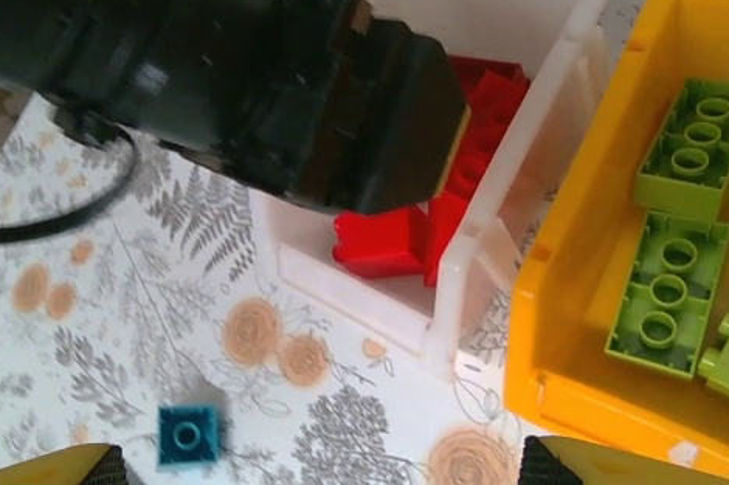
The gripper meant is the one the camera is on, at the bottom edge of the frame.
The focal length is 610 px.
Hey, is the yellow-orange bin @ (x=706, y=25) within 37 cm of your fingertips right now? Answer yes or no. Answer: yes
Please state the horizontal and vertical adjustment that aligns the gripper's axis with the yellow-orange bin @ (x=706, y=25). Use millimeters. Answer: It's 152 mm to the right and 48 mm up.
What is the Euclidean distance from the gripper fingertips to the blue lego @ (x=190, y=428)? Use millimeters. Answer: Around 261 mm to the blue lego @ (x=190, y=428).
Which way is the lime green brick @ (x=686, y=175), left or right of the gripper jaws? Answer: My answer: right.
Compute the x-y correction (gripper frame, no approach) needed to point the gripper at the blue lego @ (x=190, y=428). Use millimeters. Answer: The in-plane displacement from the gripper axis to the blue lego @ (x=190, y=428) amounts to 70 mm to the left and 165 mm down.
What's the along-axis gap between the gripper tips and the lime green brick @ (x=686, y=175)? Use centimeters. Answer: Close to 15.7 cm.
